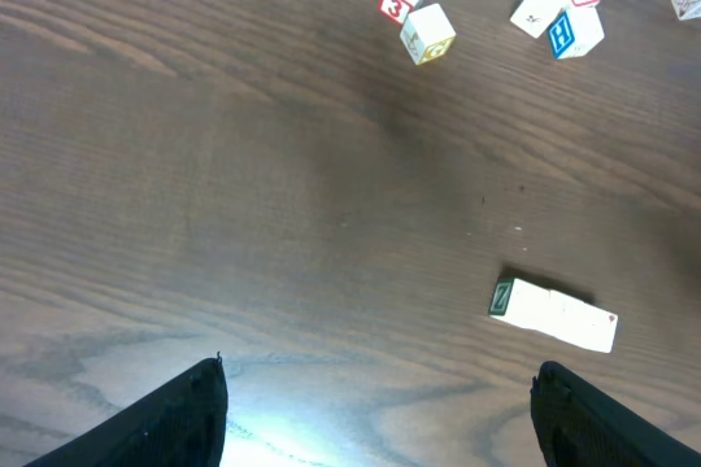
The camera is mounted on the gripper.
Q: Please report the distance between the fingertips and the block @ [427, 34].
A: Approx. 303 millimeters
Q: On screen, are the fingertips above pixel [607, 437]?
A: Yes
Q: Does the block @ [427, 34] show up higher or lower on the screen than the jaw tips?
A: Higher
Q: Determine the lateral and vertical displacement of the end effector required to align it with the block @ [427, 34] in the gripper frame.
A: Right 36 millimeters / up 68 millimeters
